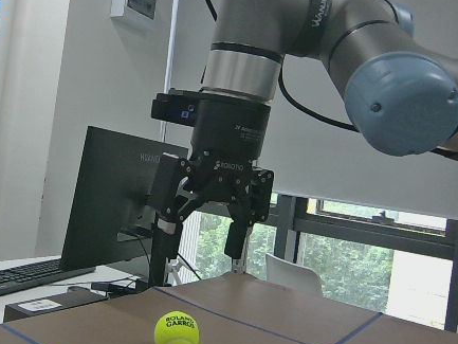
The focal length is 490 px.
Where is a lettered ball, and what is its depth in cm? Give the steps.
Location: (177, 330)
Edge pixels: (154, 335), (198, 335)
Span in pixels = 198 - 154 = 44 px
Actual span ≈ 6.5 cm
Depth = focal length × actual span / span in pixels = 490 × 6.5 / 44 = 72.4 cm
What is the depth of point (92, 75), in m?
2.633
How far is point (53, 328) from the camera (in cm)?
79.3
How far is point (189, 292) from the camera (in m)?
1.122
